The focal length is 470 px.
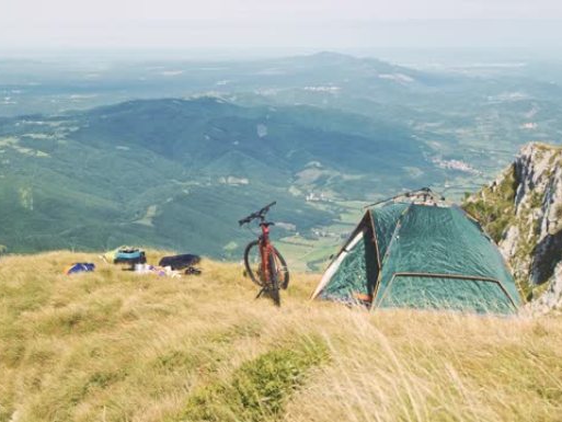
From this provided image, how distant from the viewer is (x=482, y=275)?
1650 centimetres

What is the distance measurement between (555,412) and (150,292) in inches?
524

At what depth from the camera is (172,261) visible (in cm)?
2115

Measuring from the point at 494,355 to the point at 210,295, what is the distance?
10932mm

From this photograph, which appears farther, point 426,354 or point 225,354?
point 225,354

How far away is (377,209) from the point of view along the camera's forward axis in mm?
18871

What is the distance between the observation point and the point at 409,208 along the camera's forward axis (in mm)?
18195

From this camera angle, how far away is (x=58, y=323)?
1314cm

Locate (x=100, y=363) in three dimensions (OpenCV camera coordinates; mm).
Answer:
(-3747, 3158, 9647)

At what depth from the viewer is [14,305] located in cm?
1458

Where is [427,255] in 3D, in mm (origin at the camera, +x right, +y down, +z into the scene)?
(5307, 1628, 16963)

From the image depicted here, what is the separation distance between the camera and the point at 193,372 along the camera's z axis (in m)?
7.64

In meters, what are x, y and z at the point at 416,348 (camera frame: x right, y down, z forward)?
(1.82, 1.84, 6.29)

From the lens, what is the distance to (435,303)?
607 inches

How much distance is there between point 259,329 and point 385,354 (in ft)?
12.0

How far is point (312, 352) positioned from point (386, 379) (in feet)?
5.65

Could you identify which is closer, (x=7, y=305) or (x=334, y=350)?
(x=334, y=350)

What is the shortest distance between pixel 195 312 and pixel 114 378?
336cm

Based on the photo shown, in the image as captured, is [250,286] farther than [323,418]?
Yes

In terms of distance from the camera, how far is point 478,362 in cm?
576

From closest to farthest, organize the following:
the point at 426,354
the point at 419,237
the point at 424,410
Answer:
the point at 424,410, the point at 426,354, the point at 419,237

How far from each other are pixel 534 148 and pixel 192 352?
38.1 m

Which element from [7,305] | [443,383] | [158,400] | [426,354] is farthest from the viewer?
[7,305]
